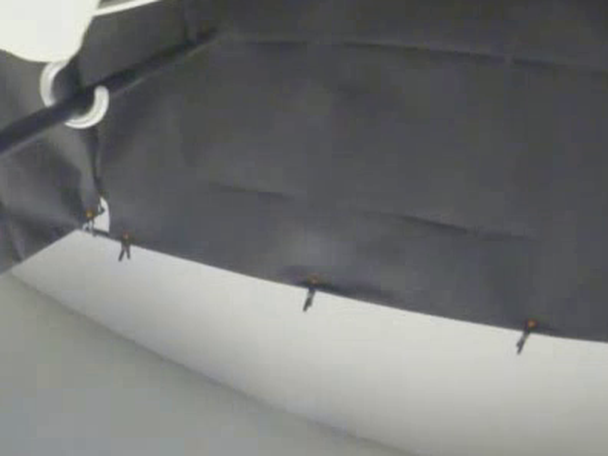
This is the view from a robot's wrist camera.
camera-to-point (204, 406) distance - 250 centimeters
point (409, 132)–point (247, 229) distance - 56 centimeters
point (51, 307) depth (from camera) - 263 centimeters
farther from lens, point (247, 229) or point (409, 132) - point (247, 229)
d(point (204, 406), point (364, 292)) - 156 centimeters
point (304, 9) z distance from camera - 84 centimeters
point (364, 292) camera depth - 137 centimeters
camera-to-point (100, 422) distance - 216 centimeters
